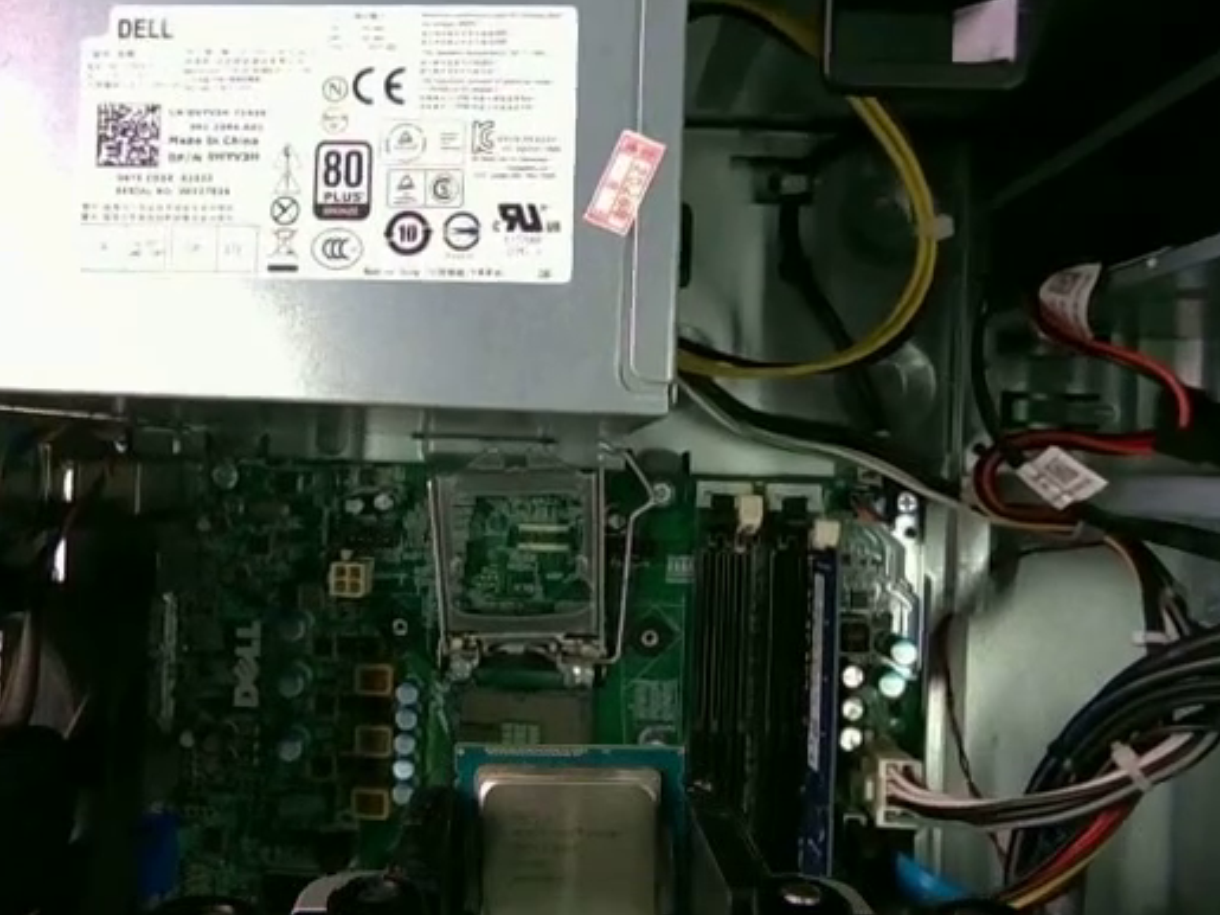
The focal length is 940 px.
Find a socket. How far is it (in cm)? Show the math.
Pixel: (517, 560)
Edges: (517, 468), (517, 638)
Span in the image = 638 - 468 = 170 px
Actual span ≈ 5.1 cm
Distance = focal length * actual span / span in the image = 940 * 5.1 / 170 = 28.2 cm
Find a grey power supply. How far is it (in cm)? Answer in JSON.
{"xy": [259, 136], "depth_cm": 14.3}
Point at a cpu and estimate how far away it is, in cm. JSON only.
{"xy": [564, 871], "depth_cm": 15.1}
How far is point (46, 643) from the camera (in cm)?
20.6
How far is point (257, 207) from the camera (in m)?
0.143
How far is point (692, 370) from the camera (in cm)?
26.0
